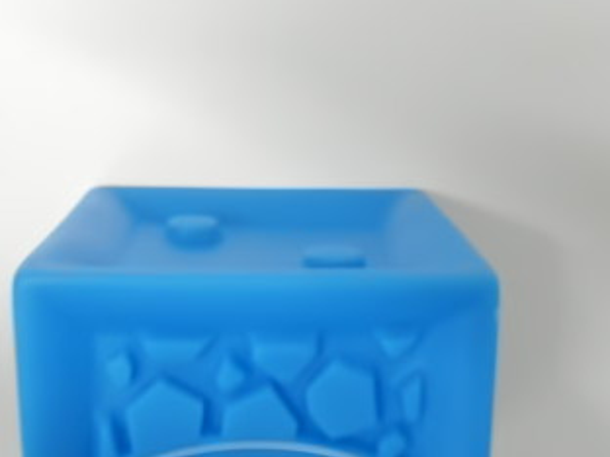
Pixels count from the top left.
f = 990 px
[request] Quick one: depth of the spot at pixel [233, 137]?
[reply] approximately 15.8 centimeters
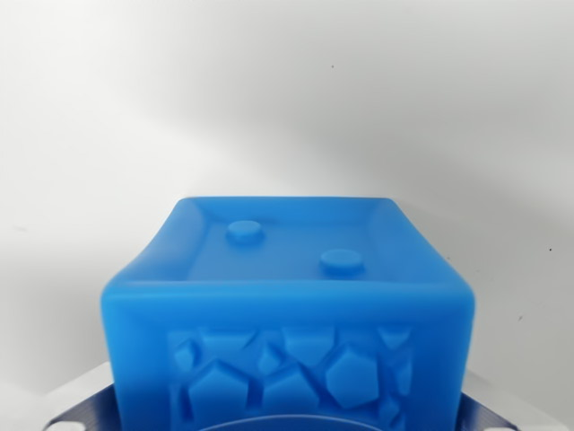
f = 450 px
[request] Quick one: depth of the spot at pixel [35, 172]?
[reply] approximately 11.2 centimeters
